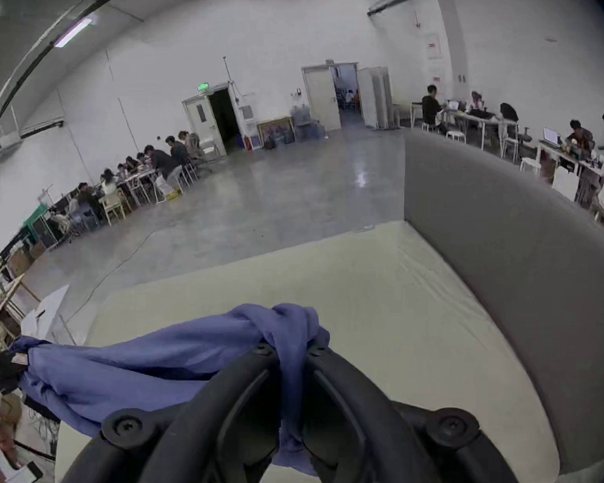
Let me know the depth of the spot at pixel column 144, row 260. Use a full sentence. The estimated depth of the spot at pixel column 144, row 260 from the camera is 230 cm.
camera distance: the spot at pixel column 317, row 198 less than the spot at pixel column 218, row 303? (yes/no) No.
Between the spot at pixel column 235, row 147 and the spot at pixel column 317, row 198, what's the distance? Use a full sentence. The estimated distance from the spot at pixel column 317, row 198 to the spot at pixel column 235, row 147 is 528 cm.
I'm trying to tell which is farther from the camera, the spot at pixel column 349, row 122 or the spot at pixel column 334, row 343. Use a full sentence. Measured from the camera, the farther of the spot at pixel column 349, row 122 and the spot at pixel column 334, row 343 is the spot at pixel column 349, row 122.
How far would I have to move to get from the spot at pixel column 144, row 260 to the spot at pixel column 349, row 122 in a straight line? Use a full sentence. In the real scene, the spot at pixel column 144, row 260 and the spot at pixel column 349, row 122 are separated by 732 cm, point to point.
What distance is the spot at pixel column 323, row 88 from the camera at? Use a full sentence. Measured from the camera, the spot at pixel column 323, row 88 is 566 cm away.
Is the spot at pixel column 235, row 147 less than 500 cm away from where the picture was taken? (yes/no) No.
